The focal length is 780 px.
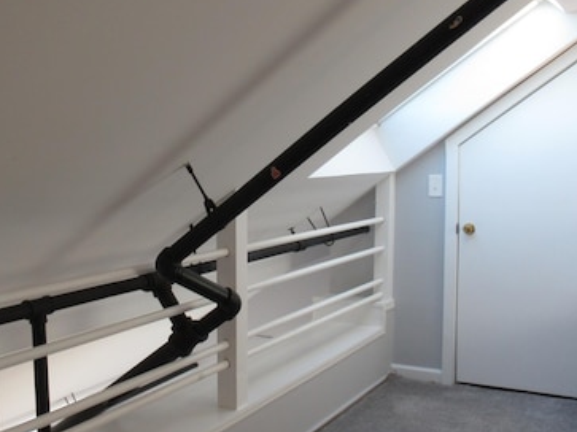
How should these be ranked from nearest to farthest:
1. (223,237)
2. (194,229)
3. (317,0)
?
(317,0) → (194,229) → (223,237)

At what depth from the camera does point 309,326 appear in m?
3.38

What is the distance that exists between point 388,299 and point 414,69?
250cm

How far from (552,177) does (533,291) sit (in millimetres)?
571

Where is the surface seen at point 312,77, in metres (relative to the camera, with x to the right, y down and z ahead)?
(0.06, -0.38, 2.14)

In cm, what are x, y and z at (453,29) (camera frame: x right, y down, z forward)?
(35, -39, 167)

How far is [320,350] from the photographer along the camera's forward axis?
358 cm

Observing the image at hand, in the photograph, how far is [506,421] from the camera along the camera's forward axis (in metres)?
3.54

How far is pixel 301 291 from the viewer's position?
15.3ft

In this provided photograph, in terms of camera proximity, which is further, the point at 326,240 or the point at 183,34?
the point at 326,240

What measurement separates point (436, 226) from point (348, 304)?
0.61m

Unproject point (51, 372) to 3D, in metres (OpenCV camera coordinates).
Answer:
(-1.13, 0.75, 3.64)

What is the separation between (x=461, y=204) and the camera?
13.2 feet

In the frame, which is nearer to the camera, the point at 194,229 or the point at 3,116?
the point at 3,116

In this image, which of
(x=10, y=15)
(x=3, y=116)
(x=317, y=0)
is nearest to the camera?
(x=10, y=15)

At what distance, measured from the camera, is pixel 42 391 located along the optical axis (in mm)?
2060

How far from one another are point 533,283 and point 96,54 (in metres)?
3.06

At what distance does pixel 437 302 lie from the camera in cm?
414

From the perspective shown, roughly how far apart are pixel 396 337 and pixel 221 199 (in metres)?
1.96

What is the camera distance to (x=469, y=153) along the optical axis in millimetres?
3961

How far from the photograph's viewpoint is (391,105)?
3.09 meters

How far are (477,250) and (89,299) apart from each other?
2.34 m

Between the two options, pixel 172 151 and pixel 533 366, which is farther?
pixel 533 366
